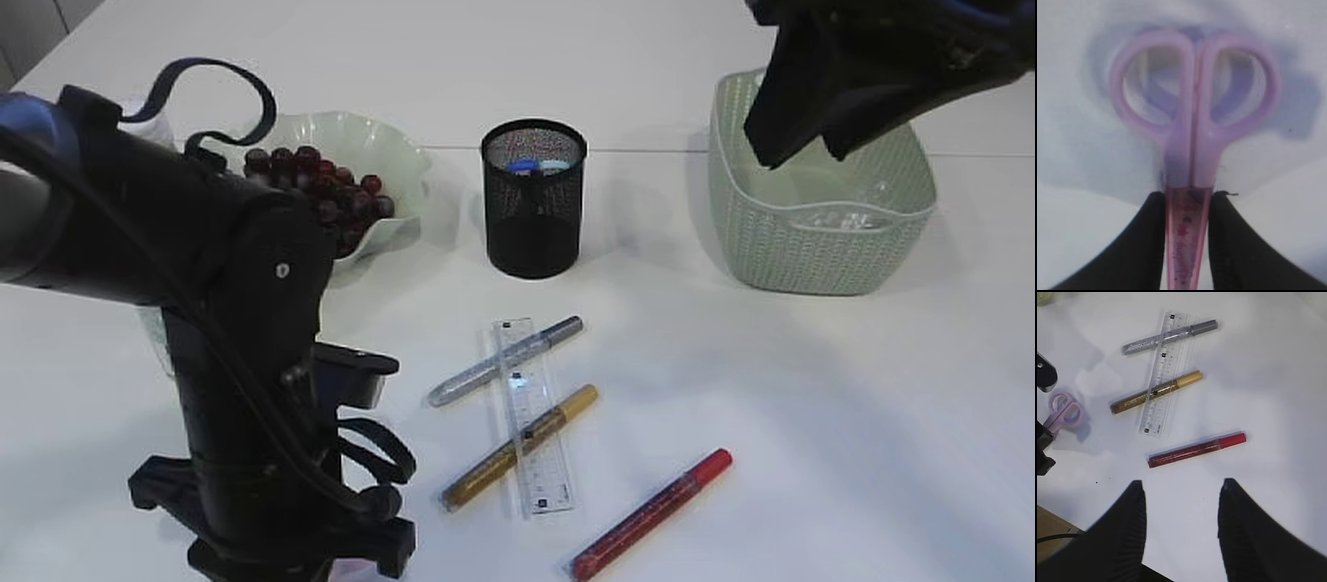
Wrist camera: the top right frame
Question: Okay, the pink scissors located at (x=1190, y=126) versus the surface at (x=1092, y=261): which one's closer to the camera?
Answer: surface at (x=1092, y=261)

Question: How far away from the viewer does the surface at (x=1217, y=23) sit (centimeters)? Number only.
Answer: 8.9

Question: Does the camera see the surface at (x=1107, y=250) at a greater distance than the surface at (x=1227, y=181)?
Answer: no

